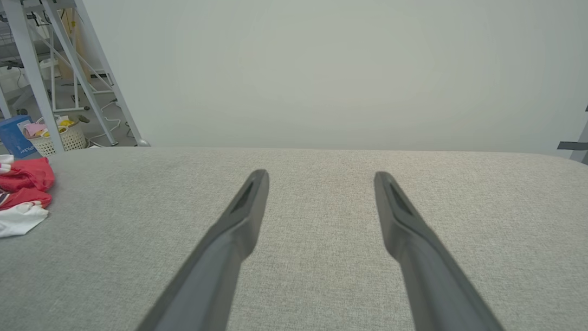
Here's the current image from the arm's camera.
Compute the depth of the spot at (275, 285) in camera coordinates. (in mm)
Answer: 251 mm
camera to the spot at (228, 33) longer than camera to the spot at (516, 87)?
Answer: Yes
Is the spot at (576, 200) in front of the spot at (163, 141), as seen from the camera?
Answer: Yes
What's the camera's distance to the spot at (248, 16), in mm?
Answer: 568 mm
